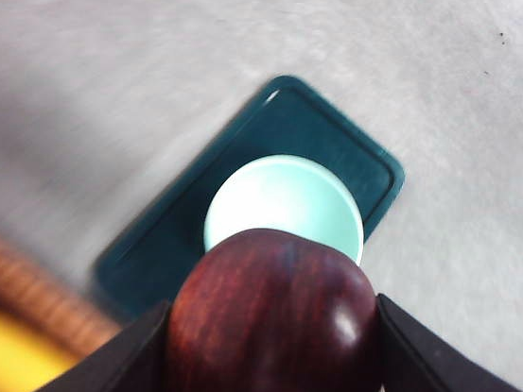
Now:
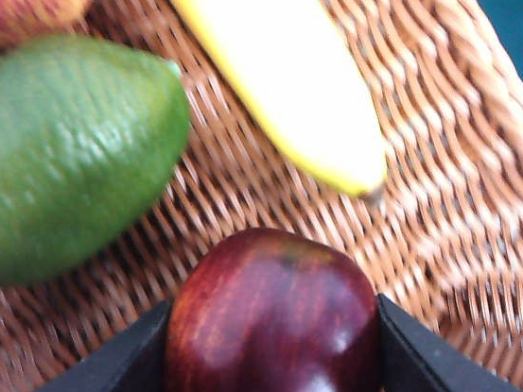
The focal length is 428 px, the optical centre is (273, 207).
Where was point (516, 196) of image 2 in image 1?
out of view
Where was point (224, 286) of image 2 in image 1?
moved
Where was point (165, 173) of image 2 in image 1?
out of view
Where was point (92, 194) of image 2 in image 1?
out of view
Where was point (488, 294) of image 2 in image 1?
out of view
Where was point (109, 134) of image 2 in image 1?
out of view
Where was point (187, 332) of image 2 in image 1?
moved
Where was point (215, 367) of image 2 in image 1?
moved
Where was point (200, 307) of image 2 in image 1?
moved
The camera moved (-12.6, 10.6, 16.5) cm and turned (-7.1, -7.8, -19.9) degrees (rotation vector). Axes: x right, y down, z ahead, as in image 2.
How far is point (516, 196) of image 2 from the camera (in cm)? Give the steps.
Match in image 1: out of view, so can't triangulate
Estimated depth ~ 13.6 cm
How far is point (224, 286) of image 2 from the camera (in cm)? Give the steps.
Match in image 1: it moved, so can't triangulate
Estimated depth ~ 9.6 cm
